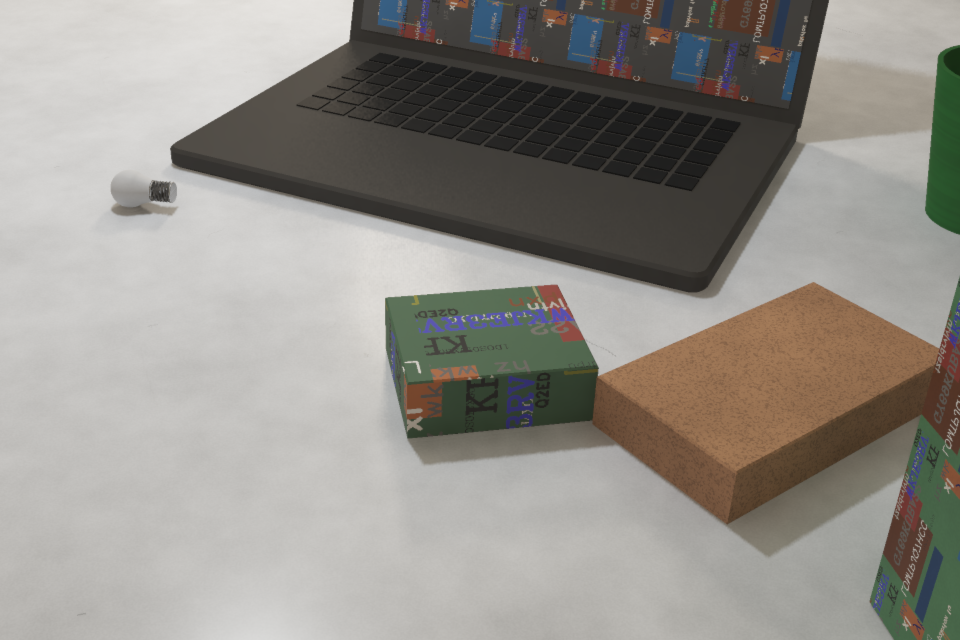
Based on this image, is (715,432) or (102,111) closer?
(715,432)

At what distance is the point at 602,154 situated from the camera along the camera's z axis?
2.375 ft

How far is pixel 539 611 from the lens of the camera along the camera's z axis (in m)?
0.424

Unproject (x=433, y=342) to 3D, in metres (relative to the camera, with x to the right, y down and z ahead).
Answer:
(-0.020, 0.010, 0.515)

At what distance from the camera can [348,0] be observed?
1.004m

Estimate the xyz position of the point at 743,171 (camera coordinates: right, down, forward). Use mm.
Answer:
(155, -88, 712)

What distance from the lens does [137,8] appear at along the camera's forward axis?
0.970m

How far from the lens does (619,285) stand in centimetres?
61.8

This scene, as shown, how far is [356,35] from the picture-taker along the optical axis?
2.900ft

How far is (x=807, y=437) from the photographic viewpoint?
1.552ft

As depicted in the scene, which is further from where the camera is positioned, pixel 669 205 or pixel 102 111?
pixel 102 111

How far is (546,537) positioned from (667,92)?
1.409ft

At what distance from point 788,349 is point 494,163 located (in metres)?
0.249

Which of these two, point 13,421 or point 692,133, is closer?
point 13,421

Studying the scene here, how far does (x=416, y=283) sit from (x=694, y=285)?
141mm

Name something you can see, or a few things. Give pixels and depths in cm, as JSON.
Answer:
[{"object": "box", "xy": [766, 398], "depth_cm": 49.2}]

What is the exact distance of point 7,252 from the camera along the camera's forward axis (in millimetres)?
629

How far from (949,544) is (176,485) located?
0.284 metres
